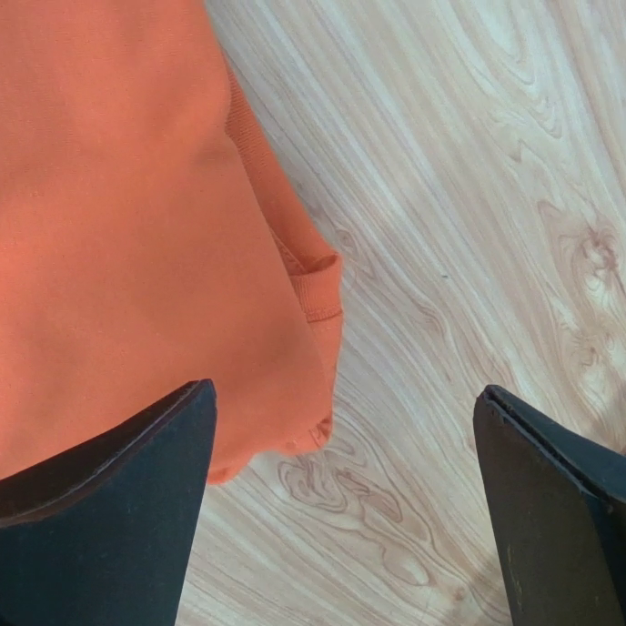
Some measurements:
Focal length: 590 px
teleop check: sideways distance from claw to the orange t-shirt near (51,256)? Roughly 8.1 cm to the left.
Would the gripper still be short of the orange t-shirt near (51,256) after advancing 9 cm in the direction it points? No.
